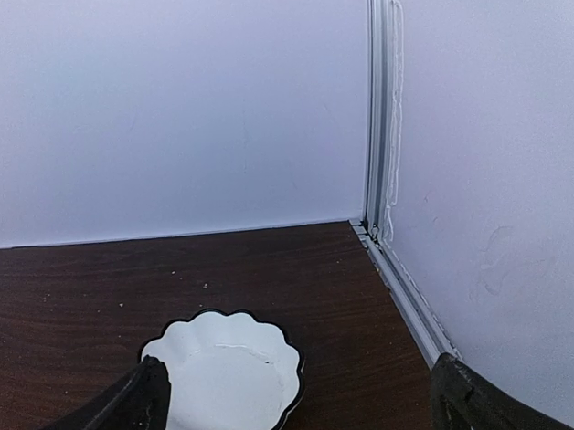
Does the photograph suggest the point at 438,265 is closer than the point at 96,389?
No

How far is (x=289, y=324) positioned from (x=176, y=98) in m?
0.352

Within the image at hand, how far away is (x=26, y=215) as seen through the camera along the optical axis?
468 mm

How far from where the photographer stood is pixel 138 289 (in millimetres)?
368

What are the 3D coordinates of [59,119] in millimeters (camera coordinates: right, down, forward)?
(-381, -159, 406)

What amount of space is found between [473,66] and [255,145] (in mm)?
326

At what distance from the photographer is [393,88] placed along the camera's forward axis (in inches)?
16.54

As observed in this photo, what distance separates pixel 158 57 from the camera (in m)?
0.392

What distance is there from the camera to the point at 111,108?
1.359 feet

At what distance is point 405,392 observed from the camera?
229 millimetres

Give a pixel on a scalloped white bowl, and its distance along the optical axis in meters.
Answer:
(225, 375), 0.248 meters

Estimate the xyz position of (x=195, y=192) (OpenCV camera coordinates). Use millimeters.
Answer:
(-149, -37, 490)

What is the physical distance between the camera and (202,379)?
0.244m

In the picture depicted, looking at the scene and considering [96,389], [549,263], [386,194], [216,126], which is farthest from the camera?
[386,194]

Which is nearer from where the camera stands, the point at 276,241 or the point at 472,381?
the point at 472,381

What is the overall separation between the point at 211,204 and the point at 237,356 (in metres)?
0.292

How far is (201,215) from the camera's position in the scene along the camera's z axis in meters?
0.508

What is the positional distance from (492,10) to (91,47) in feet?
1.712
